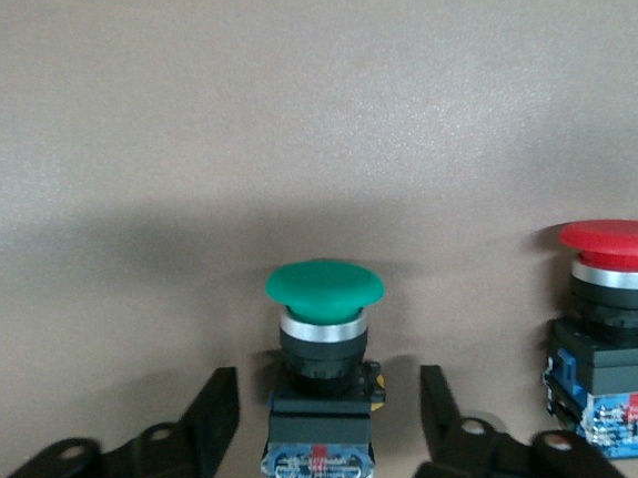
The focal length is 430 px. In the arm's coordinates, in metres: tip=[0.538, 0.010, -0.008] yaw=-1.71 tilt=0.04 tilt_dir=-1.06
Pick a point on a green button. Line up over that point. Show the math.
Green button: pixel (323, 359)
Spot straight below the gripper: (328, 383)
Gap right in the image ~ 0.000 m
Gap up in the image ~ 0.022 m
Image right, in the arm's axes = (cos(yaw), sin(yaw)) = (cos(-1.71), sin(-1.71)) = (-0.139, -0.990)
Image up, in the arm's axes = (-sin(yaw), cos(yaw)) = (0.990, -0.139)
Move = gap right * image right + gap up * image up = 0.000 * (-0.139, -0.990) + 0.022 * (0.990, -0.139) = (0.022, -0.003) m
Goal = tip + move = (0.538, 0.010) + (0.022, -0.003) = (0.560, 0.007) m
Distance to move = sqrt(0.022**2 + (-0.003)**2) = 0.022 m
Lined up to begin with (within 0.02 m)? 0.022 >= 0.02, so no
